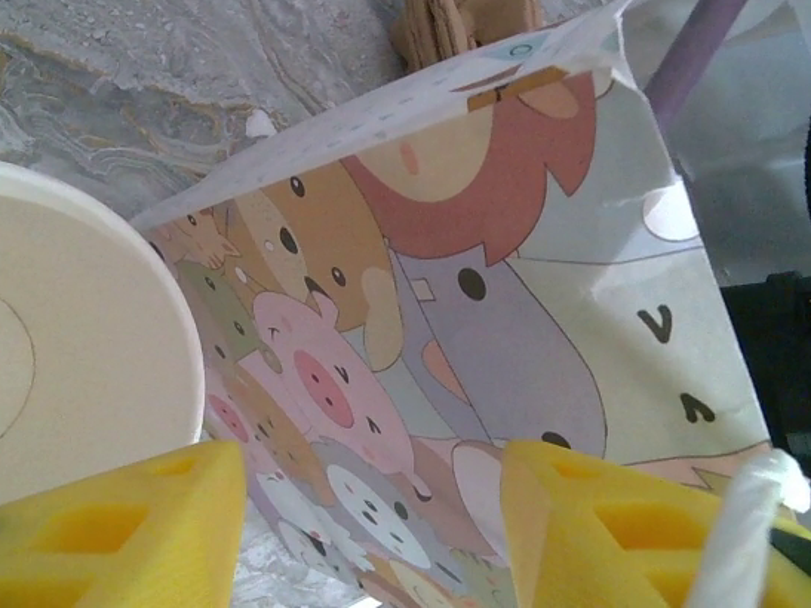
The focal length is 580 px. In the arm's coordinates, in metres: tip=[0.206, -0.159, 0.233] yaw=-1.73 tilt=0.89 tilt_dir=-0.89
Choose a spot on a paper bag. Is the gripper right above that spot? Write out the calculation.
Paper bag: pixel (457, 266)
Where the gripper would land: (62, 395)
Offset right in the picture ≈ 0.021 m
Offset up in the picture ≈ 0.035 m
Picture right, in the arm's axes = (cos(yaw), sin(yaw)) = (cos(-1.73), sin(-1.73)) = (-0.159, -0.987)
Picture up, in the arm's axes = (-sin(yaw), cos(yaw)) = (0.987, -0.159)
Move = offset right * picture right + offset up * picture up = 0.021 * (-0.159, -0.987) + 0.035 * (0.987, -0.159) = (0.031, -0.026) m
Goal = tip + move = (0.206, -0.159) + (0.031, -0.026) = (0.237, -0.185) m
Length of the move = sqrt(0.031^2 + (-0.026)^2) = 0.040 m
Lined up (within 0.02 m)? 0.040 >= 0.02, so no
